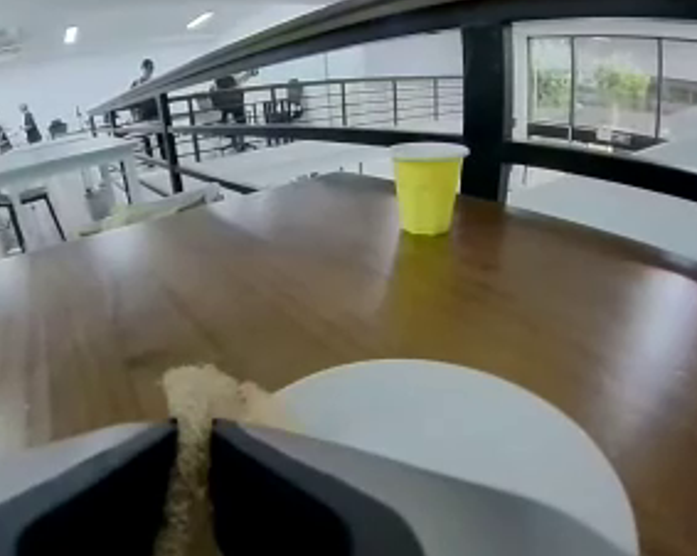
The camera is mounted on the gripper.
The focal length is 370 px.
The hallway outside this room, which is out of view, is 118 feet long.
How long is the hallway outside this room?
118 feet

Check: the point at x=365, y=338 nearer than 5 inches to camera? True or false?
False.

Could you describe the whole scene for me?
A gripper is holding a rough, tan, sponge-like piece beside a round white plate on a wooden table, with a cup standing further back. Beyond the table are dark railings and a bright, white-walled room with other tables and a few people. Large windows on the right show greenery outside.

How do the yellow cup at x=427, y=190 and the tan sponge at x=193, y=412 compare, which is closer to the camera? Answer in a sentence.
Of the yellow cup at x=427, y=190 and the tan sponge at x=193, y=412, nearest the camera position is the tan sponge.

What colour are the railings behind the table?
Black

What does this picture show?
It shows a gripper holding a tan, crumbly-looking piece over a wooden table with a plate and a cup, in a bright indoor space with railings.

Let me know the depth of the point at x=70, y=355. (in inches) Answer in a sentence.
From the look of it, the point at x=70, y=355 is 7.2 inches from the camera.

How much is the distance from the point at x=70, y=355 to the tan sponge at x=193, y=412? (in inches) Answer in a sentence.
Measured in 3D, the distance from the point at x=70, y=355 to the tan sponge at x=193, y=412 is 5.5 inches.

